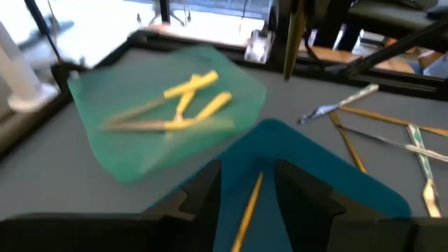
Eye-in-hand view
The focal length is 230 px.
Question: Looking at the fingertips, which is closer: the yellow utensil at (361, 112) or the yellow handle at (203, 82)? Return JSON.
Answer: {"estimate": "yellow handle"}

